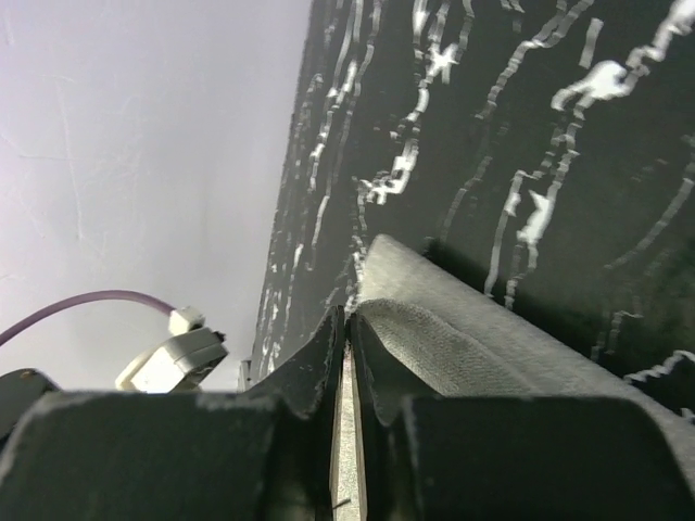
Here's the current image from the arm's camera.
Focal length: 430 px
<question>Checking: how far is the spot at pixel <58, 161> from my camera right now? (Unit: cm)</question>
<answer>~44.1 cm.</answer>
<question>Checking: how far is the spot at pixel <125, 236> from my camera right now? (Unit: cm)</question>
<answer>~50.9 cm.</answer>
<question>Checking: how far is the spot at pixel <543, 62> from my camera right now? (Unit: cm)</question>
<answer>~12.5 cm.</answer>
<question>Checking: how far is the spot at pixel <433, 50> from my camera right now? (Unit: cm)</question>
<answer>~18.3 cm.</answer>
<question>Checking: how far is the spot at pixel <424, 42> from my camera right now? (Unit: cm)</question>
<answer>~19.0 cm.</answer>
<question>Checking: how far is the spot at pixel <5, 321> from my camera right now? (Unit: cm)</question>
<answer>~53.9 cm.</answer>
